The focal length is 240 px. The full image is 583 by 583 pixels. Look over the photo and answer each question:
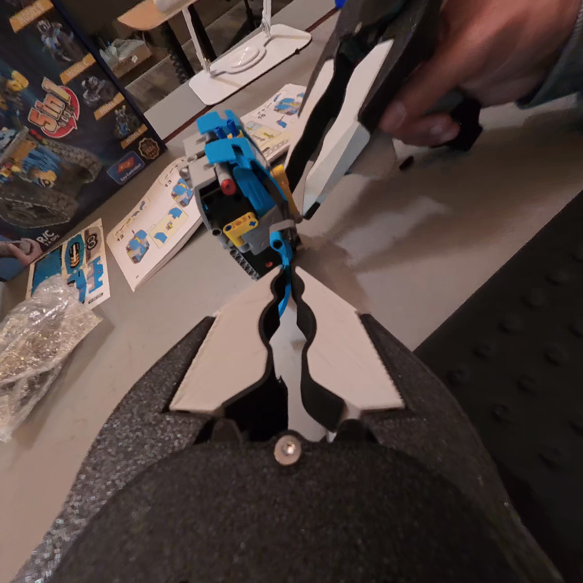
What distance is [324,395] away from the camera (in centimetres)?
6.9

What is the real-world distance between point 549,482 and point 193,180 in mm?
232

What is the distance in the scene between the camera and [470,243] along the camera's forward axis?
191mm

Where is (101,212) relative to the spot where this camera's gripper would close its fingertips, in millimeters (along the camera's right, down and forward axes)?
(-300, -111, 233)

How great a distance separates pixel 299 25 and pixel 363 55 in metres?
0.48

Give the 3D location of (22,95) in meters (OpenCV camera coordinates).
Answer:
(-0.306, -0.223, 0.278)

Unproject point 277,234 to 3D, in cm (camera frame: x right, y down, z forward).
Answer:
(-0.8, -3.2, 13.6)

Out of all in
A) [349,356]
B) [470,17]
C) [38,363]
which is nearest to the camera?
[349,356]

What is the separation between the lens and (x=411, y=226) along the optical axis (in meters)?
0.21

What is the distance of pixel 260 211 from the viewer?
0.508 ft

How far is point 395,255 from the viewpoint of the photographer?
206mm

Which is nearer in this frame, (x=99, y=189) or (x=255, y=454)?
(x=255, y=454)

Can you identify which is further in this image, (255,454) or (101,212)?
(101,212)

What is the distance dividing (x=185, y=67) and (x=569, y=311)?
7.085 ft

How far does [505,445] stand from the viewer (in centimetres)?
12.1

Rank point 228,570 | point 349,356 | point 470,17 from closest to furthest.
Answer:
point 228,570, point 349,356, point 470,17

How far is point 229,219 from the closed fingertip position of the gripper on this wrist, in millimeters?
49

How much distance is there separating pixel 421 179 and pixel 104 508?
28.5cm

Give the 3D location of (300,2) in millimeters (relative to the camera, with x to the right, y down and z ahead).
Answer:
(19, -625, 529)

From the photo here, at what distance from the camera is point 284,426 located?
17.3cm

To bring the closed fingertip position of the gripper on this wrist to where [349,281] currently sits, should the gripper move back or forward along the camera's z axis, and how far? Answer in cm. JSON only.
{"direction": "forward", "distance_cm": 5.6}

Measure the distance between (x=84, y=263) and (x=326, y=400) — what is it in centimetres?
40.4

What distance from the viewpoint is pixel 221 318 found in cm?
9.3

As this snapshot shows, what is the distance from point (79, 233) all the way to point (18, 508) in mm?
333

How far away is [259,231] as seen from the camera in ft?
0.53

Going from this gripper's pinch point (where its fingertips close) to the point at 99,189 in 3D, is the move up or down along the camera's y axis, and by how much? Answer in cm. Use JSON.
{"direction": "up", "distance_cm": 14.5}

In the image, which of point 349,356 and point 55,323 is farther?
point 55,323
